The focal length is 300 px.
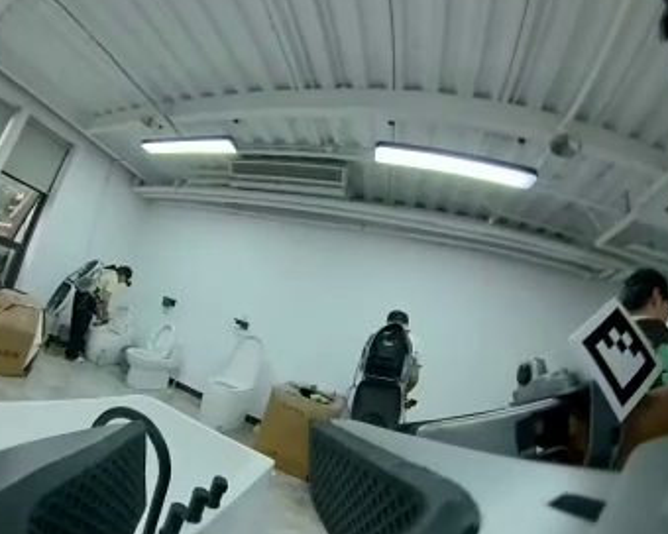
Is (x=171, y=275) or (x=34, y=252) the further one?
(x=171, y=275)

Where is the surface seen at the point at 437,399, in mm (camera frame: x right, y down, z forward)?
(1110, 1321, 3006)

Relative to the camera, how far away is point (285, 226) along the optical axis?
144.36 inches

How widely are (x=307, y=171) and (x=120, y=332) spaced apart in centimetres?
292.2

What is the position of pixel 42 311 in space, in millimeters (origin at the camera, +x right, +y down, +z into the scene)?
(-2263, 349, 1584)

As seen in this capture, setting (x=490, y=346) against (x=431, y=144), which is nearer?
(x=431, y=144)

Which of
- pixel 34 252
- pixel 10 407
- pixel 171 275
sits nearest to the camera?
pixel 10 407

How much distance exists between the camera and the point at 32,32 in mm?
1317

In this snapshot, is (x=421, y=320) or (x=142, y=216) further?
(x=142, y=216)

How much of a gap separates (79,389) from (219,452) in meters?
1.969

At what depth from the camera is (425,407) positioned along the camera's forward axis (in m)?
2.991

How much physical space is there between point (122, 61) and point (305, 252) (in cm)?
276.2

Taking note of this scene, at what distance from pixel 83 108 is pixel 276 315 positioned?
11.302 feet

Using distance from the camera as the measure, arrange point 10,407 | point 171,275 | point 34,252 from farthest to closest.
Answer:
point 171,275 → point 34,252 → point 10,407

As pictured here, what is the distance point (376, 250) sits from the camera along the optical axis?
137.41 inches

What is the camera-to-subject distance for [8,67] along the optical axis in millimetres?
1441

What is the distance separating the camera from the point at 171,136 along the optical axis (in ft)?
9.233

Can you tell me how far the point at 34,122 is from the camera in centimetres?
209.9

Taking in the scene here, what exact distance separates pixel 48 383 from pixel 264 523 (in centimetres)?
206.1

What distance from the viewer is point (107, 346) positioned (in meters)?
2.731

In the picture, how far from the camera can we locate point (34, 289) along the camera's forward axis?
7.510 ft

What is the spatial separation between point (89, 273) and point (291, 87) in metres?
2.792

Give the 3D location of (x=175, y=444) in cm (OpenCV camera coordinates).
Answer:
(-55.5, 69.0, 90.3)
